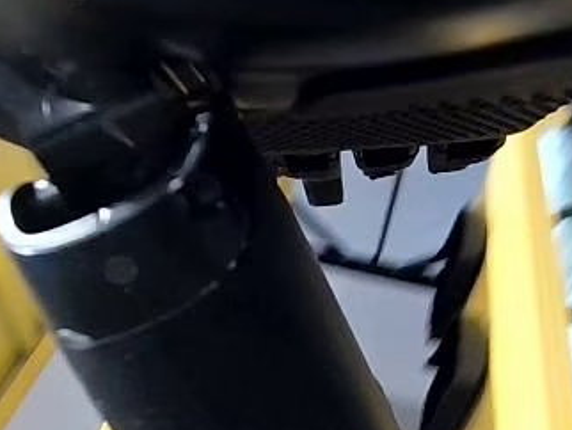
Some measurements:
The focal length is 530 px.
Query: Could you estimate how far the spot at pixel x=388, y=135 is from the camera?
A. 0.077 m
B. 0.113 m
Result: A
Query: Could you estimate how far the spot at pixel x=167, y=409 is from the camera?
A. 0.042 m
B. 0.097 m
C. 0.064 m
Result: C
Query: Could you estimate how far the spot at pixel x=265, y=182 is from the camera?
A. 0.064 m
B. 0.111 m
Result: A
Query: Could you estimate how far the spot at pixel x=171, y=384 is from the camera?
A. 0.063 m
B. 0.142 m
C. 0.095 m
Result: A
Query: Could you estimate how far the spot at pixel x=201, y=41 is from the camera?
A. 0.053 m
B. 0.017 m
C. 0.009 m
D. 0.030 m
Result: A
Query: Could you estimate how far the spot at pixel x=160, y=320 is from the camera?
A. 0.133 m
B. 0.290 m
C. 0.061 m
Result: C
